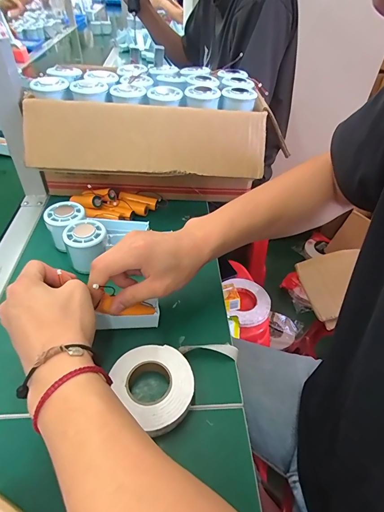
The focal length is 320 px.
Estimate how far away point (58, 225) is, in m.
0.457
